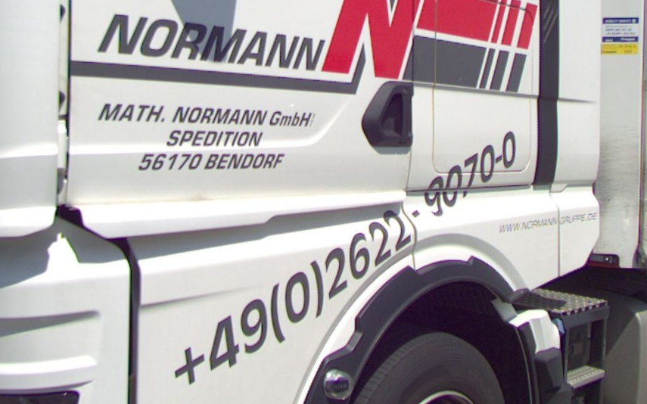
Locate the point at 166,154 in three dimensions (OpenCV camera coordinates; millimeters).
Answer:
(-369, -106, 1733)

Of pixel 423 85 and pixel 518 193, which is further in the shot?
pixel 518 193

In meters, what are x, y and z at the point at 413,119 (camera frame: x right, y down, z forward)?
(0.24, -0.21, 2.04)

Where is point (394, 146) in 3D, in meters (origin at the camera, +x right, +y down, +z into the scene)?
(0.18, -0.14, 1.99)

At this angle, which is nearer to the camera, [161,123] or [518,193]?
[161,123]

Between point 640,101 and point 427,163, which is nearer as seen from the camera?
point 427,163

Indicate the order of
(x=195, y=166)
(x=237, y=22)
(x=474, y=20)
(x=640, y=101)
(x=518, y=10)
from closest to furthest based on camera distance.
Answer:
1. (x=237, y=22)
2. (x=195, y=166)
3. (x=474, y=20)
4. (x=518, y=10)
5. (x=640, y=101)

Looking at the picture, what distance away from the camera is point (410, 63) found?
6.26 ft

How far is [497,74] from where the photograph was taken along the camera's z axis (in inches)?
103

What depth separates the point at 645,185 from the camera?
11.6ft

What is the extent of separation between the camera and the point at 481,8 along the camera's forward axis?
2.58 metres

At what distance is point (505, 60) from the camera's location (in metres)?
2.67

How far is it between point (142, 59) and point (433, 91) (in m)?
0.84

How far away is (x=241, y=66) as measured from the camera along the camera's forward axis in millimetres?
1753

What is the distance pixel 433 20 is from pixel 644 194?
1892mm

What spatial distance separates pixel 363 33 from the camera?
1.97 m

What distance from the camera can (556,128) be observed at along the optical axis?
2.96 meters

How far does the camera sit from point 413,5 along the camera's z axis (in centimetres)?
204

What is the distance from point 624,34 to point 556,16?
0.77m

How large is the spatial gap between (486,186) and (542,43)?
606 mm

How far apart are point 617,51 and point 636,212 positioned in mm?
734

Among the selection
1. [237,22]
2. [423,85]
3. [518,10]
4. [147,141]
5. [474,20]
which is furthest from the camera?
[518,10]

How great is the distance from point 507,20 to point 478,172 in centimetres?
55
